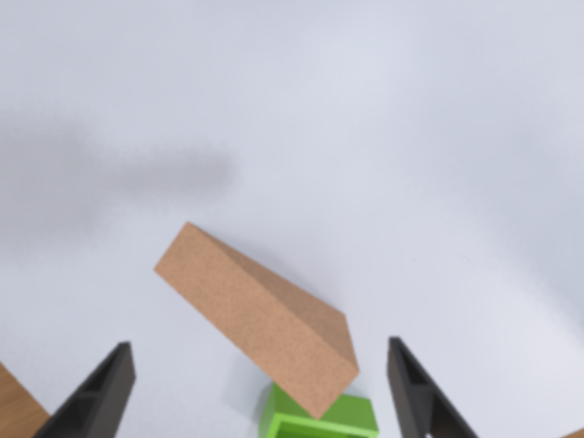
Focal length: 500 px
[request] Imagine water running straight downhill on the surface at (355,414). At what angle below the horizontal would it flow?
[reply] 90 degrees
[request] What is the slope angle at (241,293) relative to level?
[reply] 24 degrees
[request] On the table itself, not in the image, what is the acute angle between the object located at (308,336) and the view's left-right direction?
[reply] 35 degrees
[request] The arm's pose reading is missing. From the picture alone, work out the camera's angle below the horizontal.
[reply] 65 degrees
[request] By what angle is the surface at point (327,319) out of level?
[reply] 90 degrees
